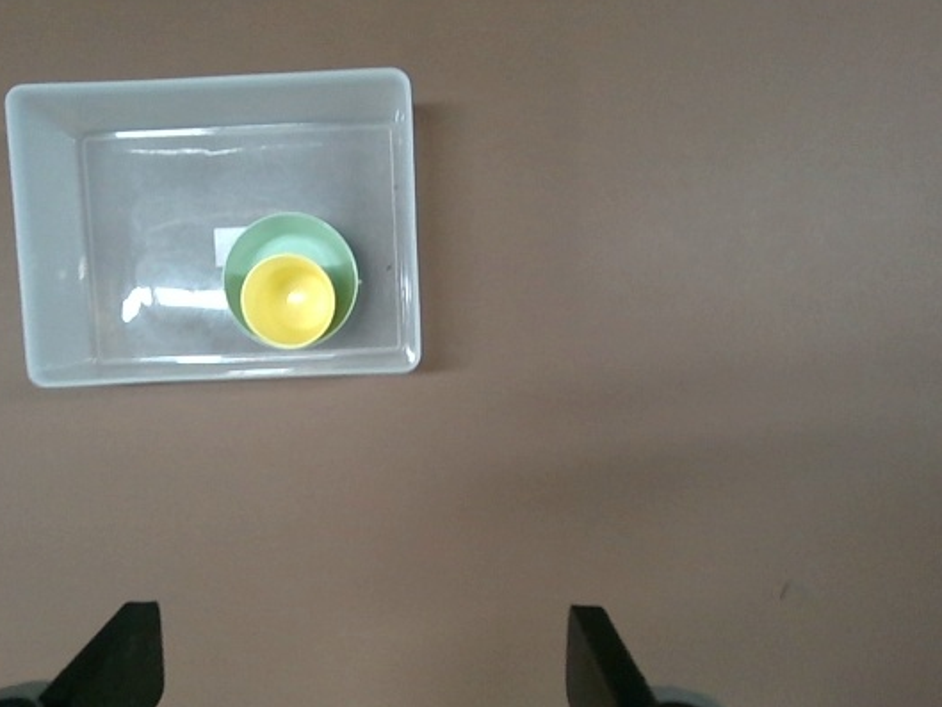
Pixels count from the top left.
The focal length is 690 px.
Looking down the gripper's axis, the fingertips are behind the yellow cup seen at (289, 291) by 42.2cm.
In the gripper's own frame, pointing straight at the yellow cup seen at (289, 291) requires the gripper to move up.
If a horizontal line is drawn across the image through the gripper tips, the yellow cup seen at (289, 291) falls above it.
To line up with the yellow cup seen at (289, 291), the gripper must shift left.
